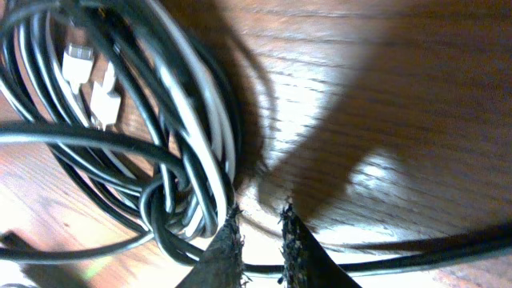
| lateral gap from the gripper to the small white plug near (78, 57) | left: 76 millimetres |
| gripper advance needed to reach the small white plug near (78, 57) | 45 millimetres |
